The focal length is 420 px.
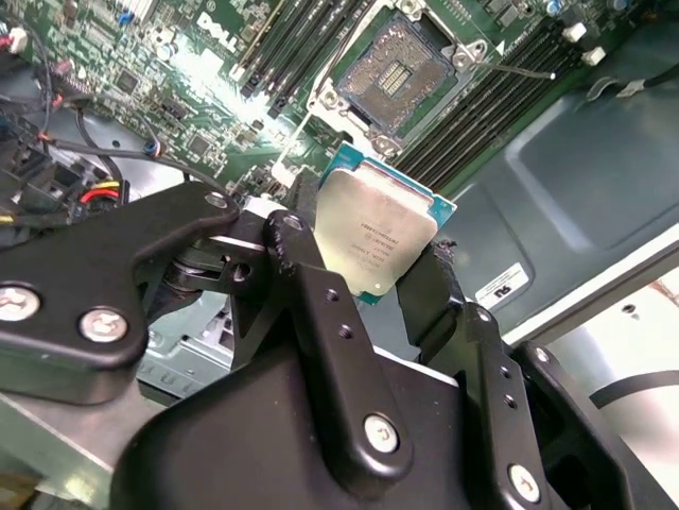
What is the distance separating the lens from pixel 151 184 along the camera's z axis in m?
0.33

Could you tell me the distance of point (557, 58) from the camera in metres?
0.26

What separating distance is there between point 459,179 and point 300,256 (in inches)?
9.34

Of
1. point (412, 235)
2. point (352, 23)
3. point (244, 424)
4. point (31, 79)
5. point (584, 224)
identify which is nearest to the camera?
point (244, 424)

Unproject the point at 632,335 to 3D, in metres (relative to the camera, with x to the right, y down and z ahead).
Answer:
(0.247, 0.069, 0.348)

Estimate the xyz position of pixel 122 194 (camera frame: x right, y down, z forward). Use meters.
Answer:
(-0.144, -0.039, 0.279)

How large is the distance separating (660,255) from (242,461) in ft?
0.58

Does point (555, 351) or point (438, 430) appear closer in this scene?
point (438, 430)

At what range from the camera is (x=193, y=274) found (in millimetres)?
103

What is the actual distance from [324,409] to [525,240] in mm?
197

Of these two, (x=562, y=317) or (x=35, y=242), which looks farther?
(x=562, y=317)

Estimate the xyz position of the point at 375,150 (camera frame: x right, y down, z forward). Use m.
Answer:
(0.026, -0.070, 0.289)

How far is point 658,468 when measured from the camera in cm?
29.0

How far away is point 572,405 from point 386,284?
7.2 cm

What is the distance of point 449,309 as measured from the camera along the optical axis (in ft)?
0.41

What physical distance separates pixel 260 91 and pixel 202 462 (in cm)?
25.8

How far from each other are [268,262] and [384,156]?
0.680 ft

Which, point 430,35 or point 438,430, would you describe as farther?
point 430,35

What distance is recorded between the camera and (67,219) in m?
0.24

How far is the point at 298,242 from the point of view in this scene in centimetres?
10.4

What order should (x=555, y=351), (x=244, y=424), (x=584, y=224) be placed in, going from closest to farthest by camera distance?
(x=244, y=424) < (x=584, y=224) < (x=555, y=351)

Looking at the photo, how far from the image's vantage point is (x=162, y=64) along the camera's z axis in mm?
265

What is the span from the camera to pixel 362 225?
0.468 feet
